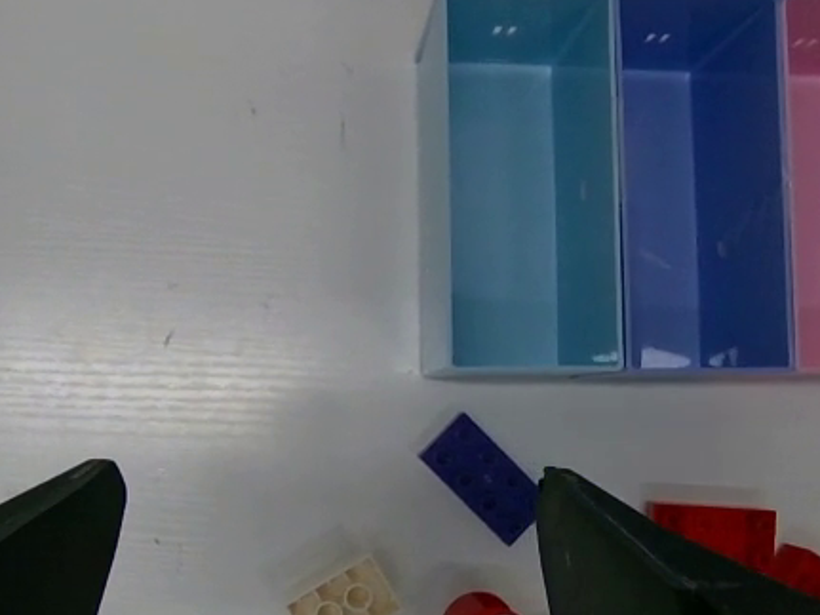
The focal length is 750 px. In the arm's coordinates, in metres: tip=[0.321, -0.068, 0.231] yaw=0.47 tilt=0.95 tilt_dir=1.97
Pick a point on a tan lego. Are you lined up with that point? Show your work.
Tan lego: at (356, 598)
Going straight down, the gripper lands at: (298, 459)
Offset right in the picture ≈ 0.028 m
Offset up in the picture ≈ -0.065 m
Picture right, in the arm's axes = (cos(yaw), sin(yaw)) = (cos(0.47), sin(0.47)) = (0.892, 0.453)
Picture up, in the arm's axes = (-sin(yaw), cos(yaw)) = (-0.453, 0.892)
Move = offset right · picture right + offset up · picture up = 0.028 · (0.892, 0.453) + (-0.065) · (-0.453, 0.892) = (0.054, -0.045) m
New position = tip + move = (0.321, -0.068) + (0.054, -0.045) = (0.375, -0.113) m
Length of the move = √(0.054² + (-0.045)²) = 0.070 m
Lined up (within 0.02 m)? 0.070 ≥ 0.02, so no
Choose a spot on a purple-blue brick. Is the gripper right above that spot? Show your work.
Purple-blue brick: at (488, 480)
Going straight down, the gripper lands at: (298, 459)
Offset right in the picture ≈ 0.093 m
Offset up in the picture ≈ -0.010 m
Picture right, in the arm's axes = (cos(yaw), sin(yaw)) = (cos(0.47), sin(0.47)) = (0.892, 0.453)
Picture up, in the arm's axes = (-sin(yaw), cos(yaw)) = (-0.453, 0.892)
Move = offset right · picture right + offset up · picture up = 0.093 · (0.892, 0.453) + (-0.010) · (-0.453, 0.892) = (0.087, 0.033) m
New position = tip + move = (0.321, -0.068) + (0.087, 0.033) = (0.408, -0.035) m
Length of the move = √(0.087² + 0.033²) = 0.093 m
Lined up (within 0.02 m)? 0.093 ≥ 0.02, so no
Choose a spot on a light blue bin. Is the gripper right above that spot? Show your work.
Light blue bin: at (516, 56)
Going straight down, the gripper lands at: (298, 459)
Offset right in the picture ≈ 0.106 m
Offset up in the picture ≈ 0.200 m
Picture right, in the arm's axes = (cos(yaw), sin(yaw)) = (cos(0.47), sin(0.47)) = (0.892, 0.453)
Picture up, in the arm's axes = (-sin(yaw), cos(yaw)) = (-0.453, 0.892)
Move = offset right · picture right + offset up · picture up = 0.106 · (0.892, 0.453) + 0.200 · (-0.453, 0.892) = (0.004, 0.226) m
New position = tip + move = (0.321, -0.068) + (0.004, 0.226) = (0.325, 0.158) m
Length of the move = √(0.004² + 0.226²) = 0.226 m
Lined up (within 0.02 m)? 0.226 ≥ 0.02, so no
